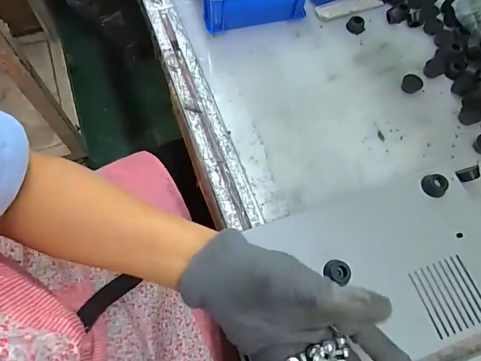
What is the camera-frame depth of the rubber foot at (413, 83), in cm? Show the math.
Edges: (401, 84), (423, 84)
Physical span across the view ≈ 2.9 cm
Span in pixels = 423 − 401 = 22 px
Focal length ≈ 360 px
Distance from the camera = focal length × physical span / span in pixels = 360 × 2.9 / 22 = 47.5 cm
